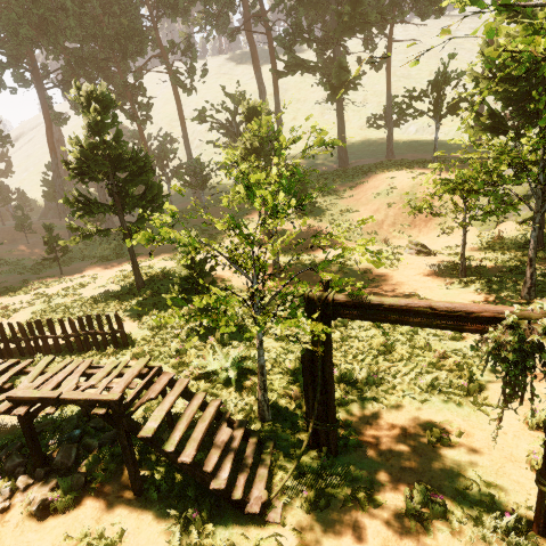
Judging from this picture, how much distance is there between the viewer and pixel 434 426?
7715mm

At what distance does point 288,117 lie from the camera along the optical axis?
5979cm

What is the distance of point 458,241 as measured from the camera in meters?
24.2

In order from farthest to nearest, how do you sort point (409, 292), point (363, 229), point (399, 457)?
point (363, 229), point (409, 292), point (399, 457)

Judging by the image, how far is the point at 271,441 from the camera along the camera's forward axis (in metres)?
7.36

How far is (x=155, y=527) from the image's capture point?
19.0ft

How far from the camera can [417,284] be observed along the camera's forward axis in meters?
17.2

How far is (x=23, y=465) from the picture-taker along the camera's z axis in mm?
6712

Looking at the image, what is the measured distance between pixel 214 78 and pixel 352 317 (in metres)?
88.5

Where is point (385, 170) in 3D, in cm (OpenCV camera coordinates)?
(907, -823, 3083)

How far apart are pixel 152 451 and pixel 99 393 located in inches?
72.5

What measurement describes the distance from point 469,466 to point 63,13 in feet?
118

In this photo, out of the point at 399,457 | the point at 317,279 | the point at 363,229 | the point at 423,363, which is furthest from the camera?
the point at 363,229

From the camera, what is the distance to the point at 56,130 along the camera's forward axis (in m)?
44.0

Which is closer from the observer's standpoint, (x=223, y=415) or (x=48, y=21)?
(x=223, y=415)

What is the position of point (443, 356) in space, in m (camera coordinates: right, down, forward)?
(4.77, 2.37, 10.43)

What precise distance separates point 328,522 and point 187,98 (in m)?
80.8

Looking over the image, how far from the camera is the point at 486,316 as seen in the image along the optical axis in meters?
5.02

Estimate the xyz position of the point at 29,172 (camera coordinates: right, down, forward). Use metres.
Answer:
(-47.50, -19.30, 69.30)

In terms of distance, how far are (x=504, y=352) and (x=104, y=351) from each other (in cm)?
1179

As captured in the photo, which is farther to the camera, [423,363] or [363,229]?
[363,229]

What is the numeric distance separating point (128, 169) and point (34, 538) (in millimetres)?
13462

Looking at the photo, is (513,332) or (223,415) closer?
(513,332)
